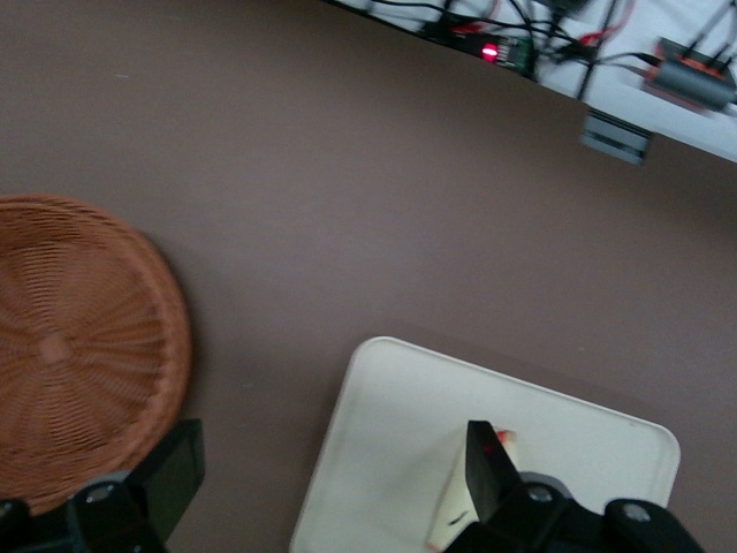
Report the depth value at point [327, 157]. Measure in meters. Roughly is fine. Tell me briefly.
Point [327, 157] appears at a camera distance of 0.49 m.

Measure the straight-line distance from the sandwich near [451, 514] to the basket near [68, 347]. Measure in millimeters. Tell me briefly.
Taking depth into account, the sandwich near [451, 514] and the basket near [68, 347] are 426 mm apart.

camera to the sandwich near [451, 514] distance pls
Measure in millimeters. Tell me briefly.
The sandwich near [451, 514] lies at roughly 456 mm from the camera.

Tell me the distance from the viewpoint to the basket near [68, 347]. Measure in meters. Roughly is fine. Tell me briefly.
The range from the camera to the basket near [68, 347] is 0.45 m.

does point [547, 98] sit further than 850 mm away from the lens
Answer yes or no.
No

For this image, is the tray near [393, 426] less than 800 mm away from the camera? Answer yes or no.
Yes

